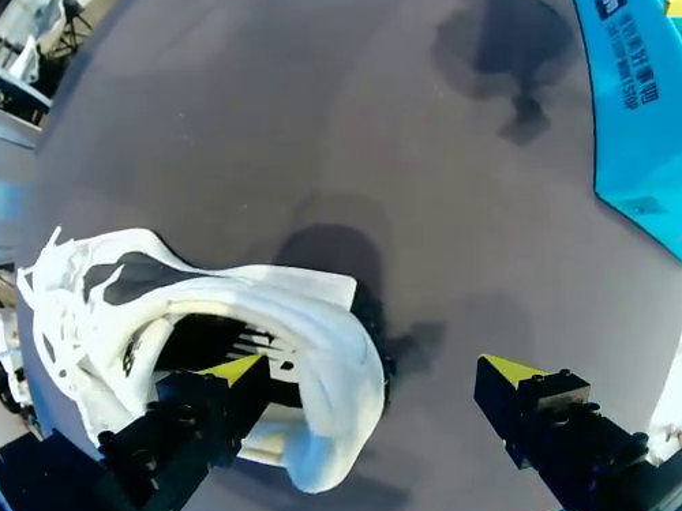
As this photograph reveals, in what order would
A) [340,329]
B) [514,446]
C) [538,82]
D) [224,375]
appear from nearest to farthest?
[514,446]
[224,375]
[340,329]
[538,82]

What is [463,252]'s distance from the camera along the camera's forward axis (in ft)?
0.605

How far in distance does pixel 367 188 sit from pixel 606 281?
0.242 meters

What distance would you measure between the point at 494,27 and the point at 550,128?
0.116 meters

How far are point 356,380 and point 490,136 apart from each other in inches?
7.62

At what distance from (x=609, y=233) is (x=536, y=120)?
0.131m

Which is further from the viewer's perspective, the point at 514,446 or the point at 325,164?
the point at 325,164

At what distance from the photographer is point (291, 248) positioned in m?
0.185

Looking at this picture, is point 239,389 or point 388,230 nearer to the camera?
point 239,389

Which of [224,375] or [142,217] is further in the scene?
[142,217]

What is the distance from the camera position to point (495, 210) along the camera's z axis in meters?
0.184

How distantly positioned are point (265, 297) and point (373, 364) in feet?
0.165

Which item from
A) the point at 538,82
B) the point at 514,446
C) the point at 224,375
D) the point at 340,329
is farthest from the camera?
the point at 538,82

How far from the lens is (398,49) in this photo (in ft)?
0.596

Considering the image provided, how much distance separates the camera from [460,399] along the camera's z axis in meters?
0.186

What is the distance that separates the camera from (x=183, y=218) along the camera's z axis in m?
0.184

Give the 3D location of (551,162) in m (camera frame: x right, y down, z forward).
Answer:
(0.173, -0.079, 0.182)

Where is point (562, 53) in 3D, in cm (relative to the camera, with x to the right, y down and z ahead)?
(22.9, -22.2, 17.9)

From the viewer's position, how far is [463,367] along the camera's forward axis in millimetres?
186

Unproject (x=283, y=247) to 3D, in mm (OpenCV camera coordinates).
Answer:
(-38, -5, 185)

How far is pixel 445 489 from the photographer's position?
0.618 ft

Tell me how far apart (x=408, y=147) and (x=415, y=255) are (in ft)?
0.244

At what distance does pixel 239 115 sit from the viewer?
18.3 centimetres
